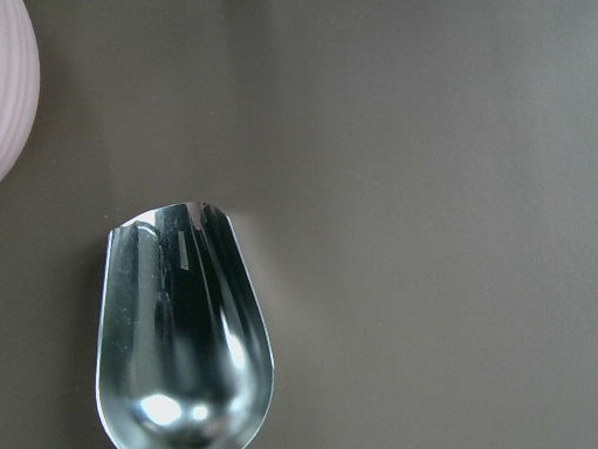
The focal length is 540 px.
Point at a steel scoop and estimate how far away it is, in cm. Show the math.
Pixel: (184, 351)
Edges: (97, 357), (273, 367)
Span in the image = √((273 - 97)² + (367 - 357)²) = 176 px
Real span ≈ 9.8 cm
Distance from the camera = focal length · real span / span in the image = 540 · 9.8 / 176 = 30.1 cm
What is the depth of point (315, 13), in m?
0.32
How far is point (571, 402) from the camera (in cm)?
32.8
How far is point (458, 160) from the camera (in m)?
0.32
